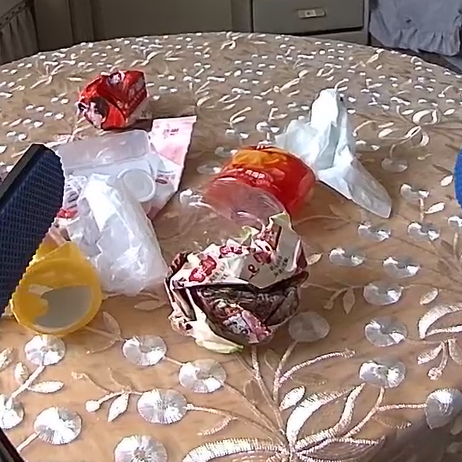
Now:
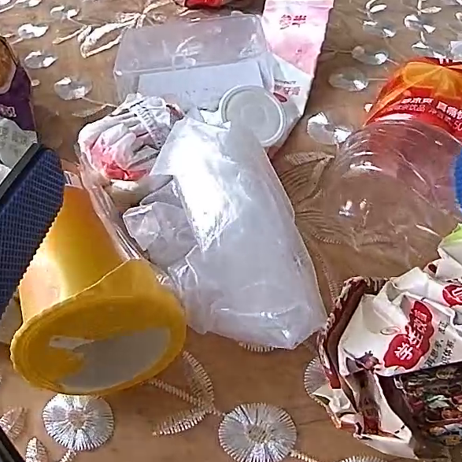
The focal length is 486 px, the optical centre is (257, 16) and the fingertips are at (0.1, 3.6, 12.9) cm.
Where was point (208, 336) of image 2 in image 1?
[114, 296]
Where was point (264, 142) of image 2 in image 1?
[141, 199]
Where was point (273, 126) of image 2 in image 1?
[148, 190]
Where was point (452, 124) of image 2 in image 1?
[253, 181]
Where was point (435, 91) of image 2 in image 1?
[246, 164]
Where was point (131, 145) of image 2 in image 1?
[67, 199]
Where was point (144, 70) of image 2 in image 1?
[75, 168]
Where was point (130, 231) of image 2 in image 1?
[70, 236]
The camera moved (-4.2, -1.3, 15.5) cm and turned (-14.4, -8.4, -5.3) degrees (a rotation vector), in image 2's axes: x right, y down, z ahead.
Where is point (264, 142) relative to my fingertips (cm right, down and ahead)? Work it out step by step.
In image 1: (141, 199)
Lens distortion: too large to triangulate
Depth by eye ≈ 19.5 cm
Right of the camera ≈ 0.2 cm
Down from the camera ≈ 5.2 cm
Offset = (right, down, depth) − fingertips = (0.2, 5.2, 19.5) − (0.1, 3.6, 12.9) = (0.1, 1.6, 6.6) cm
Between the fingers? no
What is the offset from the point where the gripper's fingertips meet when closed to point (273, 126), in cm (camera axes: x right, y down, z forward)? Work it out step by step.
In image 1: (148, 190)
Lens distortion: too large to triangulate
Depth by eye ≈ 20.2 cm
Right of the camera = (x − centre x) × depth ÷ focal length = (273 − 257) × 20.2 ÷ 486 = 0.7 cm
Down from the camera = (y − centre y) × depth ÷ focal length = (126 − 16) × 20.2 ÷ 486 = 4.6 cm
Offset = (right, down, depth) − fingertips = (0.7, 4.6, 20.2) − (0.1, 3.6, 12.9) = (0.6, 1.0, 7.3) cm
Between the fingers? no
